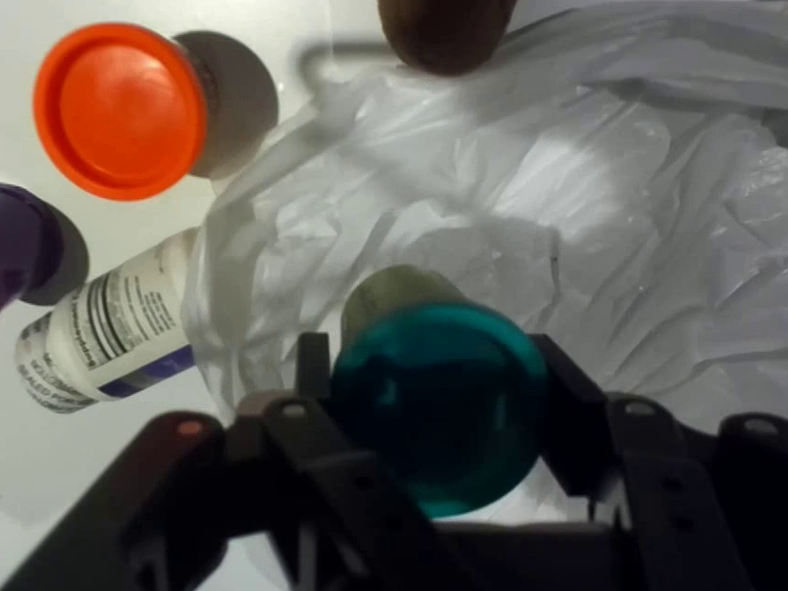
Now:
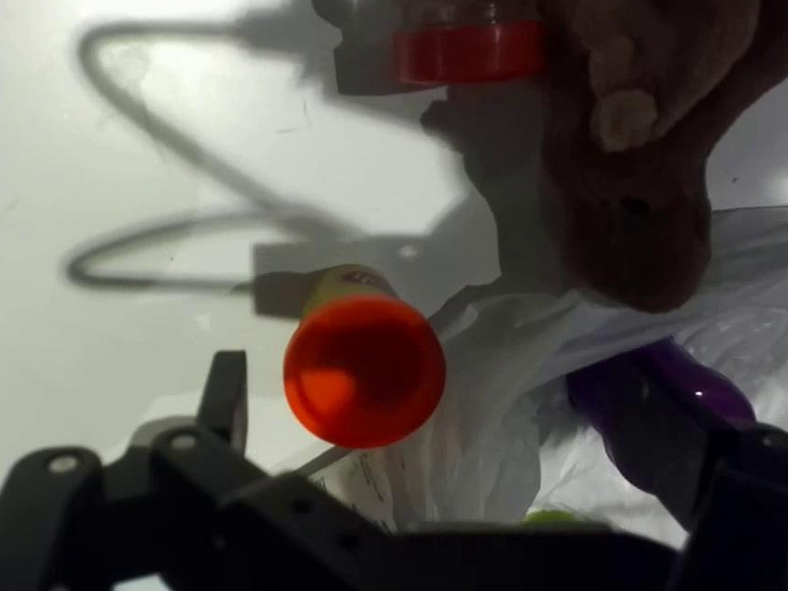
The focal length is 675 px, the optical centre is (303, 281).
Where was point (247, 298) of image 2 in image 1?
hidden
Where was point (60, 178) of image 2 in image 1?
out of view
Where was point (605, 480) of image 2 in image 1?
hidden
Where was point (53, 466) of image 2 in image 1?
on the gripper
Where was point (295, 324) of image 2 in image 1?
hidden
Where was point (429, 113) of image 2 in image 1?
out of view
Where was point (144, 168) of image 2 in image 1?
out of view
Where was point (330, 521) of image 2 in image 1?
on the gripper
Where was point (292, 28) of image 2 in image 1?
out of view
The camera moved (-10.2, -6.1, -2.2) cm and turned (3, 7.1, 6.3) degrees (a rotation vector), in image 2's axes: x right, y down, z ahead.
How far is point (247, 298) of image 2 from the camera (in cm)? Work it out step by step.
In image 1: hidden, so can't triangulate
Depth by eye: about 26.1 cm
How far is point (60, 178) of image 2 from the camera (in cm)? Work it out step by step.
In image 1: out of view, so can't triangulate
Depth by eye: about 24.3 cm
